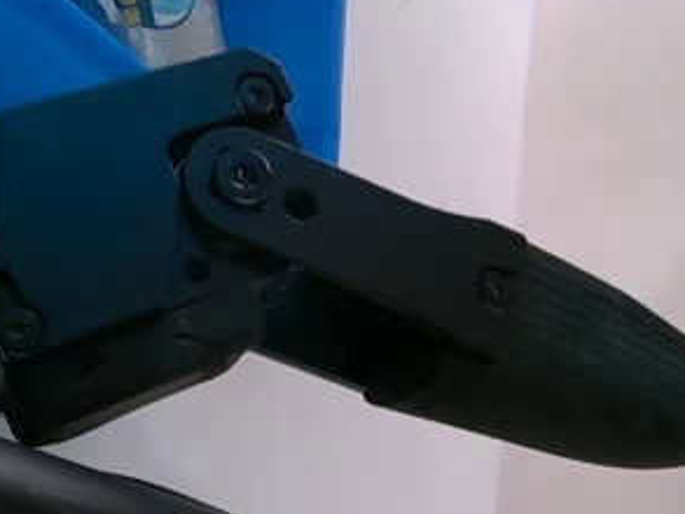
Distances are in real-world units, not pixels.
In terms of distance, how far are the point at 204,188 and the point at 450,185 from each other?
465 millimetres

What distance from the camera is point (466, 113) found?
1.899ft

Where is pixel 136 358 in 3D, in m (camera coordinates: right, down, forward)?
(-0.019, 0.010, 0.085)

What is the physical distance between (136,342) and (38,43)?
0.348ft

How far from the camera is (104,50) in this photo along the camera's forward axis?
17.5 cm

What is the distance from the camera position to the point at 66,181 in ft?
0.27

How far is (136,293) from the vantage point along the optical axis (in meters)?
0.08

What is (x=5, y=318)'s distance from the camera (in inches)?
3.08

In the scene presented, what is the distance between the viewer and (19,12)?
0.16 metres

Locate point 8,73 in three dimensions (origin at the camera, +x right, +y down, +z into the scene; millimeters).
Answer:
(-67, -37, 184)

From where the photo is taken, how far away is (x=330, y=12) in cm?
27.7

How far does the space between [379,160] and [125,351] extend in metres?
0.38

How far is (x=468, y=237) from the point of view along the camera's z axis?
0.310 ft

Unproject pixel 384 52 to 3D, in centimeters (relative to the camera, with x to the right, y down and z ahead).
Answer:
(2.1, -10.2, 47.3)

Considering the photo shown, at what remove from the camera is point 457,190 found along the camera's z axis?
0.55 metres
